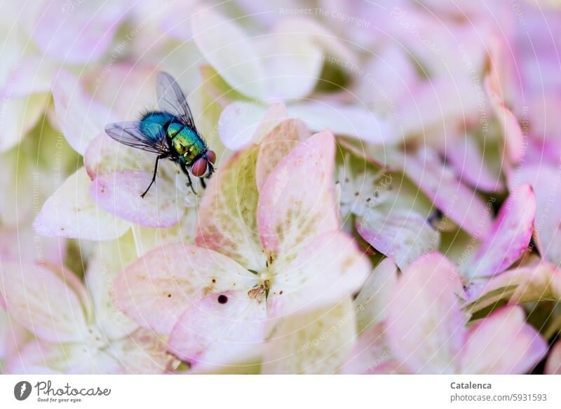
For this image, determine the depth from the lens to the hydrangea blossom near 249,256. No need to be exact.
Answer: 8 cm
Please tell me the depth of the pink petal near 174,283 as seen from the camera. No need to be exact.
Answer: 8 cm
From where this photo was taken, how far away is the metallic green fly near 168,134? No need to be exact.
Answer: 8 cm
